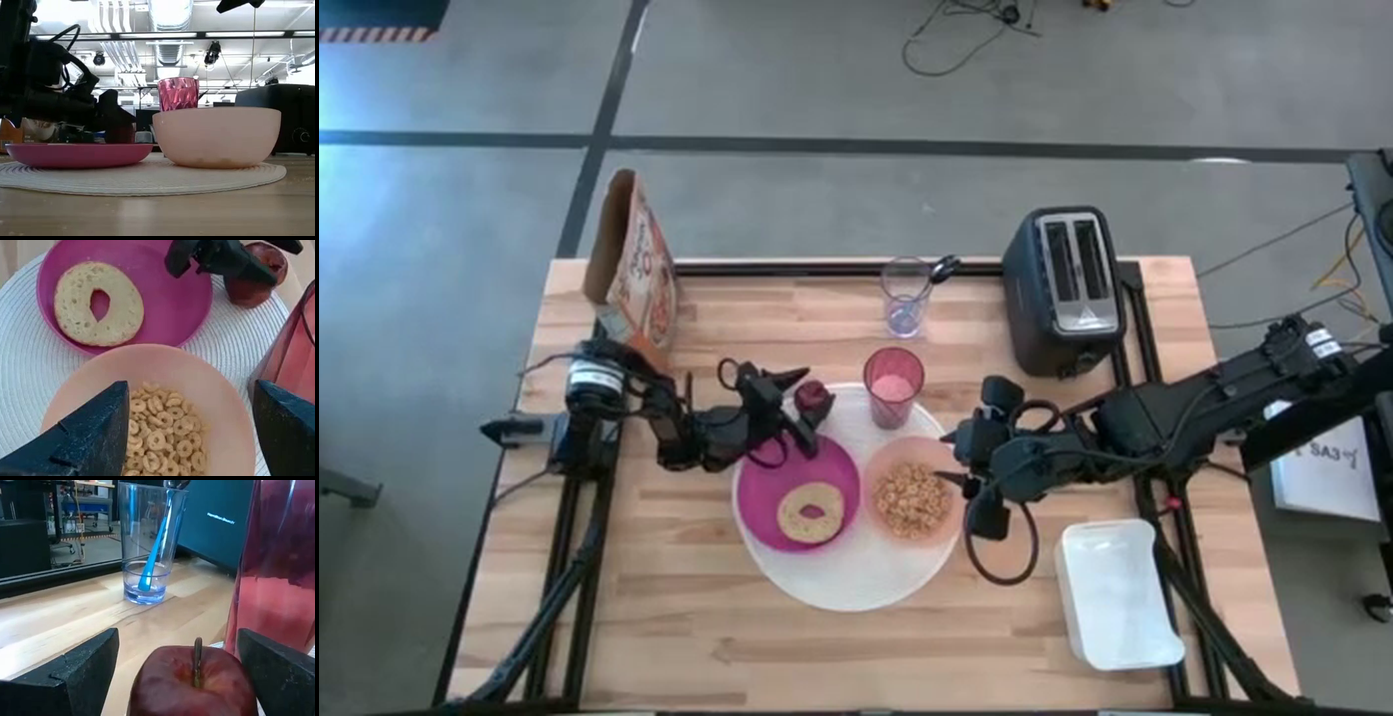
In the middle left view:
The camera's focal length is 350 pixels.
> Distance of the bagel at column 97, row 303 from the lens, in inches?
15.0 inches
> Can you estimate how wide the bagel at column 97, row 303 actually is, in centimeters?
9.3 centimeters
